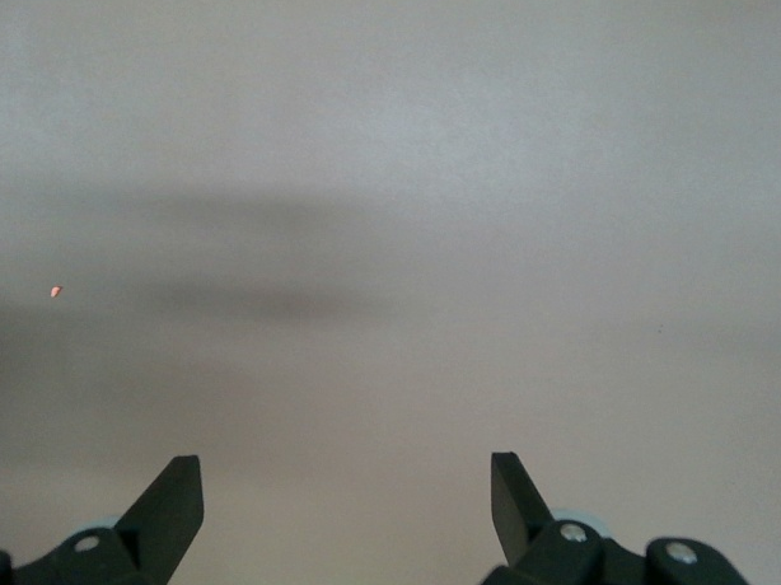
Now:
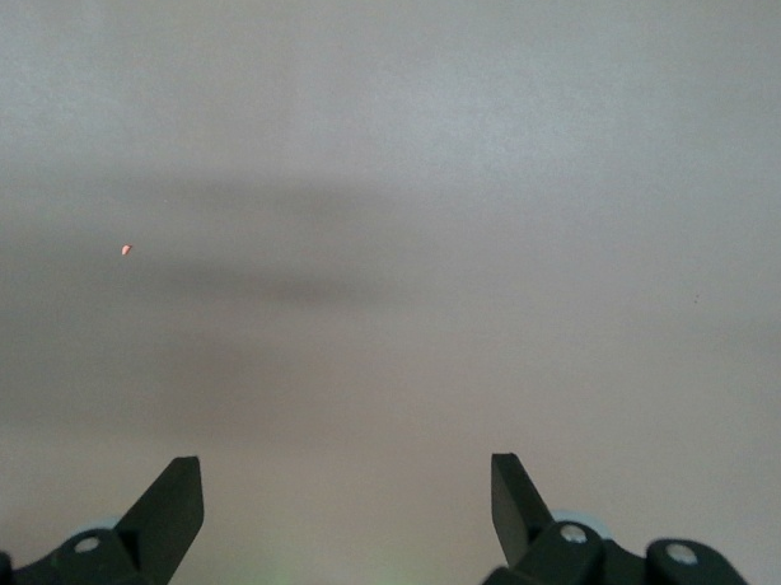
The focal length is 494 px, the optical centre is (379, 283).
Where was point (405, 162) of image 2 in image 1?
[357, 193]
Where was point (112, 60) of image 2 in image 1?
[37, 87]
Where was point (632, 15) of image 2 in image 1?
[585, 43]
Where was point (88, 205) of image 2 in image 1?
[13, 243]
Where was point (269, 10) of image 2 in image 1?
[208, 36]
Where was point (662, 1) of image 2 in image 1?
[613, 29]
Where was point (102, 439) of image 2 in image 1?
[33, 498]
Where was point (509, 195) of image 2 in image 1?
[467, 226]
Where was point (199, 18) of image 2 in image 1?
[132, 43]
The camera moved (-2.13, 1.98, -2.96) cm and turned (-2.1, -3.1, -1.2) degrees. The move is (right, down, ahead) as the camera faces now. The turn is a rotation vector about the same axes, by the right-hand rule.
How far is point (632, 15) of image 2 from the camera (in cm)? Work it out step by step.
Match in image 1: (585, 43)
Lens distortion: small
Without the rotation = (585, 43) rotated by (2.1, 3.1, 1.2) degrees = (627, 19)
Shift in x = 627 - 632 = -5 px, too small to triangulate
Estimated depth ≈ 48.2 cm
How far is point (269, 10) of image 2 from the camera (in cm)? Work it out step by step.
Match in image 1: (208, 36)
Lens distortion: small
Without the rotation = (208, 36) rotated by (2.1, 3.1, 1.2) degrees = (240, 14)
Shift in x = 240 - 269 = -29 px
Pixels from centre = 240 - 379 = -139 px
Depth = (focal length × move right - pixels from centre × move ahead) / shift = (494 × (-2.13) - (-139) × (-2.96)) / (-29) = (-1052.22 - 411.44) / (-29) = -1463.66 / (-29) = 50.5 cm
